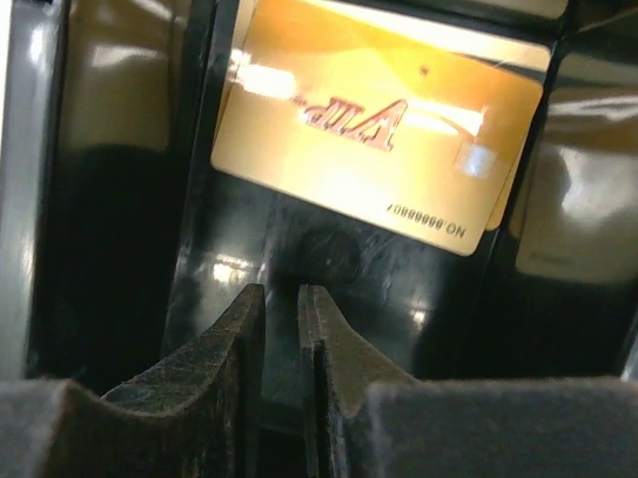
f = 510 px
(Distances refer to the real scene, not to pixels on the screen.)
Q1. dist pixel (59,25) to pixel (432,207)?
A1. 4.3 inches

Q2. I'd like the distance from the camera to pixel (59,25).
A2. 3.2 inches

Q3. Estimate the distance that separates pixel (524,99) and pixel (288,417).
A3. 4.9 inches

